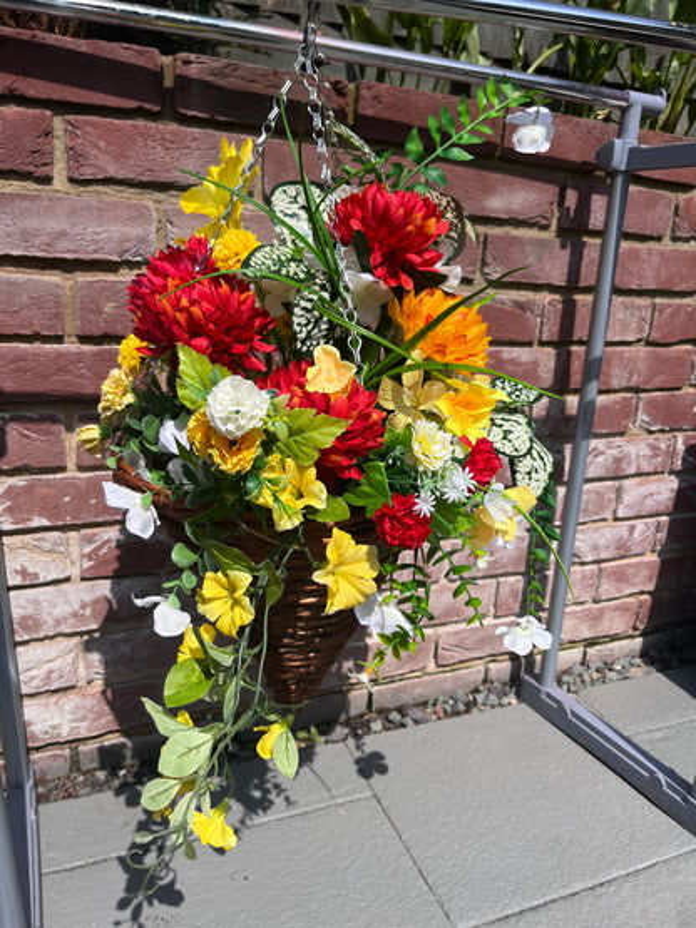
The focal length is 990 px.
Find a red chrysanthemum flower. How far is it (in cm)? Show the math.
Location: (198, 308)
Edges: (138, 275), (273, 350)
Span in the image = sqrt((273 - 138)**2 + (350 - 275)**2) = 154 px
Physical span ~ 12.1 cm
Distance = focal length * physical span / span in the image = 990 * 12.1 / 154 = 77.8 cm
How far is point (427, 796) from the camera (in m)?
1.220
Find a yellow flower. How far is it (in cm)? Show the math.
Location: (216, 193)
Edges: (199, 231), (246, 139)
Span in the image = sqrt((246 - 199)**2 + (231 - 139)**2) = 103 px
Physical span ~ 9.3 cm
Distance = focal length * physical span / span in the image = 990 * 9.3 / 103 = 89.4 cm
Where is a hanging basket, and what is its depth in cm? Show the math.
Location: (295, 606)
Edges: (121, 462), (335, 659)
Span in the image = sqrt((335 - 121)**2 + (659 - 462)**2) = 291 px
Physical span ~ 26.0 cm
Distance = focal length * physical span / span in the image = 990 * 26.0 / 291 = 88.5 cm
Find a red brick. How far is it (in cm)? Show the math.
Location: (141, 151)
Edges: (67, 147), (238, 146)
Span in the image = sqrt((238 - 67)**2 + (147 - 146)**2) = 171 px
Physical span ~ 18.1 cm
Distance = focal length * physical span / span in the image = 990 * 18.1 / 171 = 104.8 cm
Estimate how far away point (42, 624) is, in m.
1.155
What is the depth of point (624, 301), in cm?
135.4
